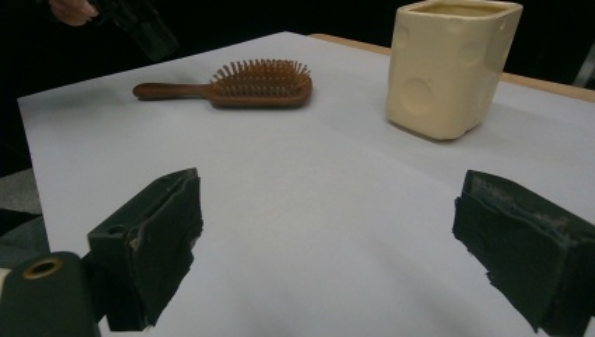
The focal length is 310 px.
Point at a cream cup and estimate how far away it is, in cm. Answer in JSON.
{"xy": [451, 66], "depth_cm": 24.4}
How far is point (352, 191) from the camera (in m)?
0.241
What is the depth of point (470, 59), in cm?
23.8
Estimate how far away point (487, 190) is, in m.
0.080
